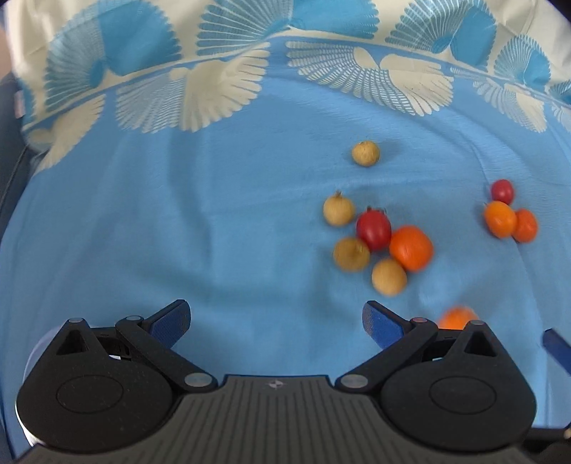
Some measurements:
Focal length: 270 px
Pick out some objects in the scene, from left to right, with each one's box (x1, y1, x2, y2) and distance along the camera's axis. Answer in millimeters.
- small yellow-brown fruit: [323, 191, 355, 227]; 209 mm
- small yellow-brown fruit: [333, 237, 370, 272]; 192 mm
- small yellow-brown fruit: [352, 141, 380, 167]; 228 mm
- red tomato: [356, 207, 391, 252]; 195 mm
- small yellow-brown fruit: [372, 258, 408, 297]; 183 mm
- orange tomato: [389, 226, 434, 272]; 181 mm
- orange tomato: [438, 306, 479, 330]; 158 mm
- orange tomato: [484, 201, 517, 238]; 195 mm

